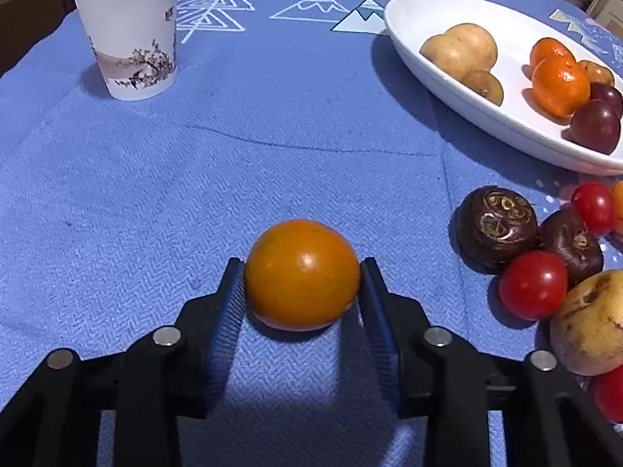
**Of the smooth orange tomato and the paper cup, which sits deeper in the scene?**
the paper cup

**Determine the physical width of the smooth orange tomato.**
1.4 in

